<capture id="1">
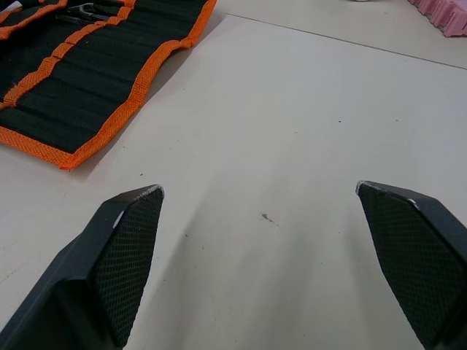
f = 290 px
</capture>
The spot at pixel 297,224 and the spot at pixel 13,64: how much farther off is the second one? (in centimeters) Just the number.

6.2

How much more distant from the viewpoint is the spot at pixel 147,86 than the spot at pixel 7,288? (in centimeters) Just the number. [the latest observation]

6.7

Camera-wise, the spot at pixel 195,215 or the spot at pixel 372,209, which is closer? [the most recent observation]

spot at pixel 372,209

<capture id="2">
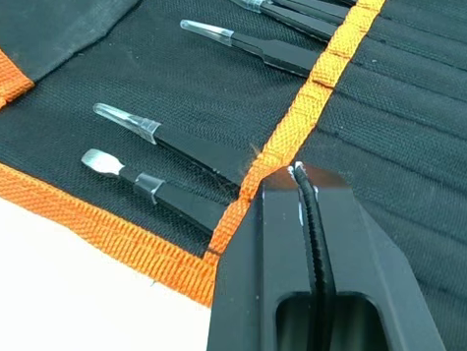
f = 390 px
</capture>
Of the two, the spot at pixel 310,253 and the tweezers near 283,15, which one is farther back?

tweezers near 283,15

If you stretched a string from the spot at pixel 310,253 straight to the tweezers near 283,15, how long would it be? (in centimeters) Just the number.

11.2

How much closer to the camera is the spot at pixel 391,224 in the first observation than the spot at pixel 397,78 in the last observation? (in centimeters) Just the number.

4.5

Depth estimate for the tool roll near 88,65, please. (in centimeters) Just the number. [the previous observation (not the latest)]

18.9

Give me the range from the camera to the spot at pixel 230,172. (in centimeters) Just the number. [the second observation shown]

11.3

